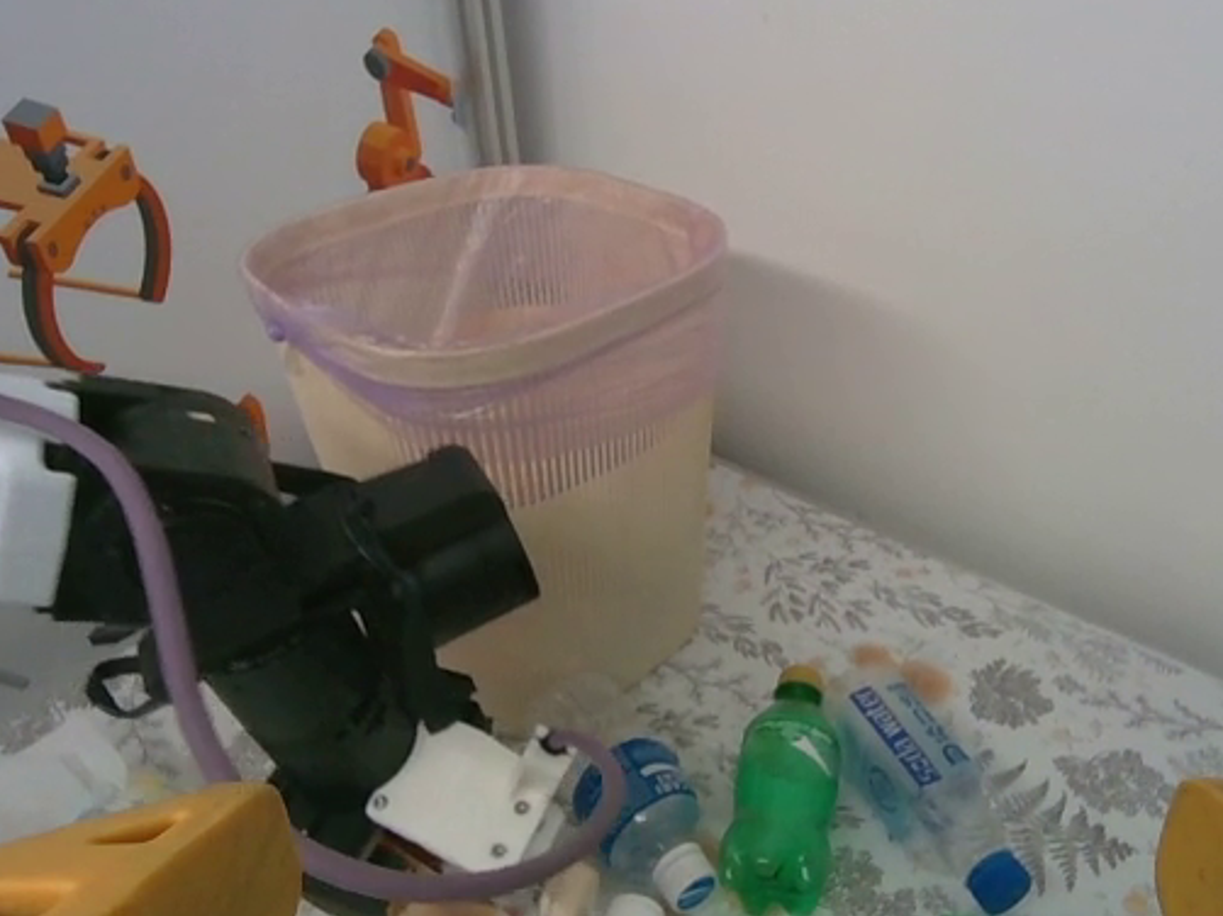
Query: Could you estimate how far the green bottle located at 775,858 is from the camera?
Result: About 507 millimeters.
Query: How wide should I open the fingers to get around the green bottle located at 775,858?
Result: About 56 millimeters.
